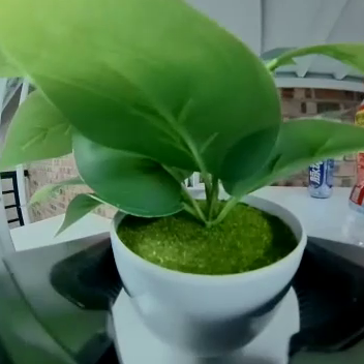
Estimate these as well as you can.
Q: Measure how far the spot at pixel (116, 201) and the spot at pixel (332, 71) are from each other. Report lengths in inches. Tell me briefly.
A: The spot at pixel (116, 201) and the spot at pixel (332, 71) are 27.2 inches apart.
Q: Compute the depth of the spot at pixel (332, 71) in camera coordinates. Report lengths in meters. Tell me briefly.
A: The depth of the spot at pixel (332, 71) is 0.297 meters.
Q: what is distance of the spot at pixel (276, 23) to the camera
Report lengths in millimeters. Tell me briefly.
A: The distance from the camera to the spot at pixel (276, 23) is 188 millimeters.
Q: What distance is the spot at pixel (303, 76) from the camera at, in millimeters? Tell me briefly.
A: From the lens, the spot at pixel (303, 76) is about 362 millimeters away.
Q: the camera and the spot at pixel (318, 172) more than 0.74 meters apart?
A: no
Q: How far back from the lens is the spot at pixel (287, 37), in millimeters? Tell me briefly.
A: The z-distance from the camera to the spot at pixel (287, 37) is 221 millimeters.
